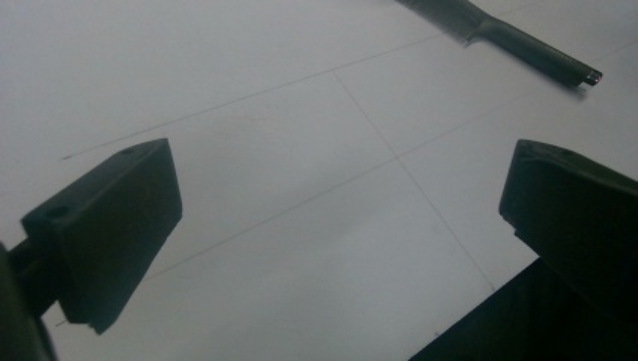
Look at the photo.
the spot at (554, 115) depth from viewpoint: 0.286m
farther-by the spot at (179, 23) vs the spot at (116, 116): 0.048m
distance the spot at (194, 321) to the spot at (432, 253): 0.146m
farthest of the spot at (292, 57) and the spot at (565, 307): the spot at (292, 57)
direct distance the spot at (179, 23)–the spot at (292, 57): 0.096m
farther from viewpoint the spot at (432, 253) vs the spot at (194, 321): the spot at (432, 253)
